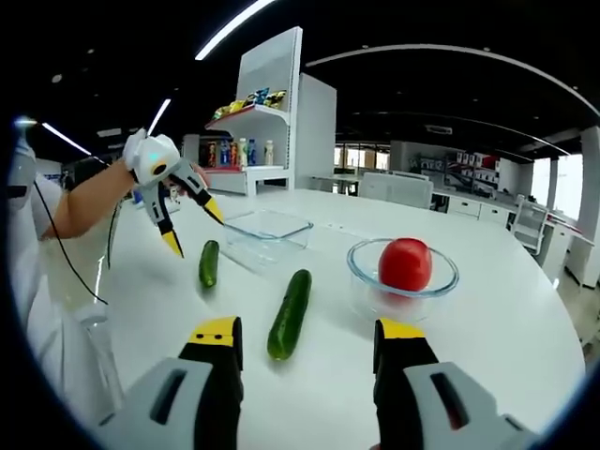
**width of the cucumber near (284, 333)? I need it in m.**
0.027m

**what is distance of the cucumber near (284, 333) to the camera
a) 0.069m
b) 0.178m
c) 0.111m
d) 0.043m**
b

